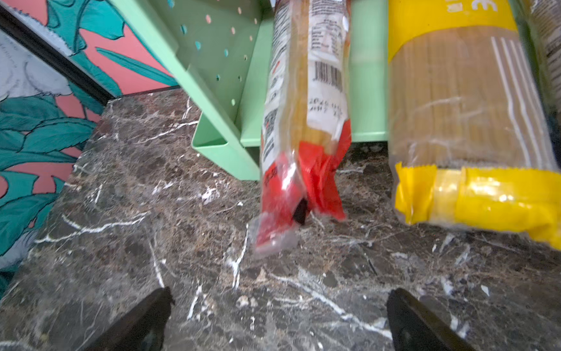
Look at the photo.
Query: What is the distance between the camera and the red-ended bag at (x=302, y=109)? No need to be exact.
Result: 14cm
Query: What depth would a depth sensor at the camera report for pixel (x=116, y=209)? No need to be exact.
Result: 40cm
Query: What depth does the camera see the yellow-ended bag at (x=457, y=109) at? No need to be exact.
Result: 12cm
Query: How far does the camera sit from pixel (x=342, y=342)? No need to be exact.
Result: 22cm
Query: Depth-wise, pixel (x=293, y=137) or pixel (x=348, y=192): which comes first?
Result: pixel (x=293, y=137)
